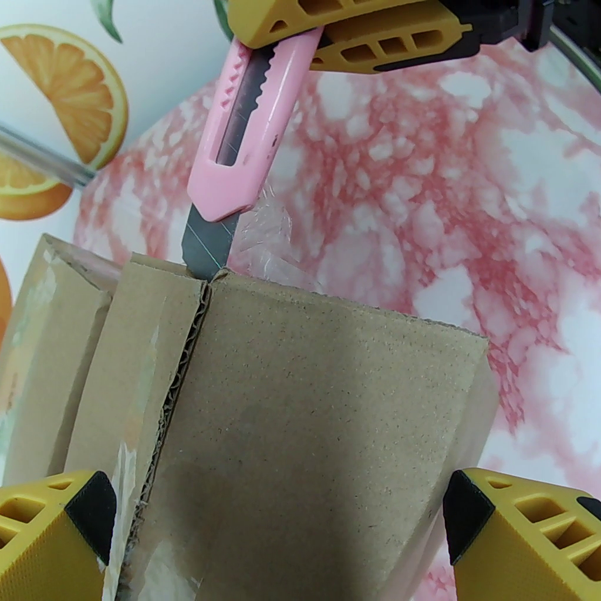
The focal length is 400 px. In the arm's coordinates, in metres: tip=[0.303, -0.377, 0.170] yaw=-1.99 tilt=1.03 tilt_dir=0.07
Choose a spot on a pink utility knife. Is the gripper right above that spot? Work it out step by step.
Pink utility knife: at (259, 84)
Going straight down, the gripper lands at: (256, 484)
Offset right in the picture ≈ 0.020 m
Offset up in the picture ≈ 0.105 m
Picture right, in the arm's axes = (cos(yaw), sin(yaw)) = (cos(-1.99), sin(-1.99)) = (-0.407, -0.913)
Picture up, in the arm's axes = (-sin(yaw), cos(yaw)) = (0.913, -0.407)
Move = offset right * picture right + offset up * picture up = 0.020 * (-0.407, -0.913) + 0.105 * (0.913, -0.407) = (0.088, -0.061) m
Goal = tip + move = (0.303, -0.377) + (0.088, -0.061) = (0.391, -0.438) m
Length of the move = sqrt(0.088^2 + (-0.061)^2) = 0.107 m
Lined up (within 0.02 m)? 0.107 >= 0.02, so no
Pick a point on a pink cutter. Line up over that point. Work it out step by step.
Pink cutter: at (220, 191)
Going straight down, the gripper lands at: (256, 484)
Offset right in the picture ≈ 0.000 m
Offset up in the picture ≈ 0.078 m
Picture right, in the arm's axes = (cos(yaw), sin(yaw)) = (cos(-1.99), sin(-1.99)) = (-0.407, -0.913)
Picture up, in the arm's axes = (-sin(yaw), cos(yaw)) = (0.913, -0.407)
Move = offset right * picture right + offset up * picture up = 0.000 * (-0.407, -0.913) + 0.078 * (0.913, -0.407) = (0.071, -0.032) m
Goal = tip + move = (0.303, -0.377) + (0.071, -0.032) = (0.374, -0.409) m
Length of the move = sqrt(0.071^2 + (-0.032)^2) = 0.078 m
Lined up before moving (within 0.02 m)? 0.078 >= 0.02, so no
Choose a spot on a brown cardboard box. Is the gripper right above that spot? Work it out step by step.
Brown cardboard box: at (35, 412)
Going straight down, the gripper lands at: (256, 484)
Offset right in the picture ≈ -0.129 m
Offset up in the picture ≈ 0.021 m
Picture right, in the arm's axes = (cos(yaw), sin(yaw)) = (cos(-1.99), sin(-1.99)) = (-0.407, -0.913)
Picture up, in the arm's axes = (-sin(yaw), cos(yaw)) = (0.913, -0.407)
Move = offset right * picture right + offset up * picture up = -0.129 * (-0.407, -0.913) + 0.021 * (0.913, -0.407) = (0.072, 0.109) m
Goal = tip + move = (0.303, -0.377) + (0.072, 0.109) = (0.375, -0.268) m
Length of the move = sqrt(0.072^2 + 0.109^2) = 0.131 m
Lined up (within 0.02 m)? 0.131 >= 0.02, so no
